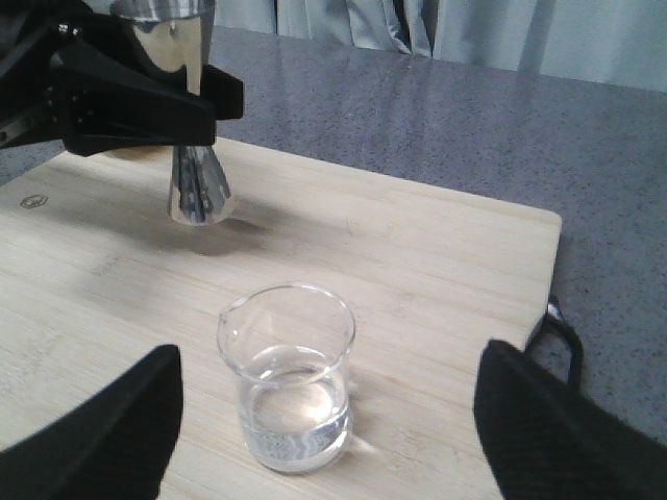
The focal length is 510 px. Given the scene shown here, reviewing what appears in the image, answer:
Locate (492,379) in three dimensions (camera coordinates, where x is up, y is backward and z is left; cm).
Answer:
(-2.9, -10.7, -3.3)

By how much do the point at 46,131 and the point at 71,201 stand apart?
12.1 centimetres

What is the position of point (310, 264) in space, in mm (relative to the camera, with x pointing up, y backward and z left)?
(-15, -306, 16)

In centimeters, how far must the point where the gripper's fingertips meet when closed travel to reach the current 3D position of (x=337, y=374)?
6.2

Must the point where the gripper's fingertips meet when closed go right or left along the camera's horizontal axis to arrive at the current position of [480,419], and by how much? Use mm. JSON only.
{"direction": "right", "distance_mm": 31}

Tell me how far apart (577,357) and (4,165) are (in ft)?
1.482

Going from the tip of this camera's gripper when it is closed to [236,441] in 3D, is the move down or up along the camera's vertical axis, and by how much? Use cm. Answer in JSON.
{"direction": "down", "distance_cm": 5.2}

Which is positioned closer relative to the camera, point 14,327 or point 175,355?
point 175,355

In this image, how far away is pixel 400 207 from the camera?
1.161 feet

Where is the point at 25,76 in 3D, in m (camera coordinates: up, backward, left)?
(0.072, -0.227, 0.138)

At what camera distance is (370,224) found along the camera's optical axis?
13.32 inches

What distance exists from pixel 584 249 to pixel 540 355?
0.360 feet

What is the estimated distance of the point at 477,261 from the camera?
0.308 m

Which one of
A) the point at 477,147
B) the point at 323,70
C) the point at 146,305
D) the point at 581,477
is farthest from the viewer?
the point at 323,70

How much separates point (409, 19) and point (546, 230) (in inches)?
16.14

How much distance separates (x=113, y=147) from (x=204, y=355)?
0.373 ft

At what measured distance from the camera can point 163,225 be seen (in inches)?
13.19

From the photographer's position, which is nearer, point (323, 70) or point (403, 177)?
point (403, 177)

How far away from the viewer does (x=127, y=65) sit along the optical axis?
25.8 centimetres

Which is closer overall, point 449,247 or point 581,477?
point 581,477

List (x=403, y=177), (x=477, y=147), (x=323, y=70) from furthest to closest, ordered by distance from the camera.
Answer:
1. (x=323, y=70)
2. (x=477, y=147)
3. (x=403, y=177)

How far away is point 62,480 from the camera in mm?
65

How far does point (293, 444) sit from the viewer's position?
0.191m

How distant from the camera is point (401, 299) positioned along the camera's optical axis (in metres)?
0.282

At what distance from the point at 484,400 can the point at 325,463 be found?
0.113 meters

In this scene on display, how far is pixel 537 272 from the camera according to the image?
0.302 m

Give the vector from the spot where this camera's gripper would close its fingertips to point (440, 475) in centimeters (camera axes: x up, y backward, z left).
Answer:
(-6.1, -8.6, -4.0)
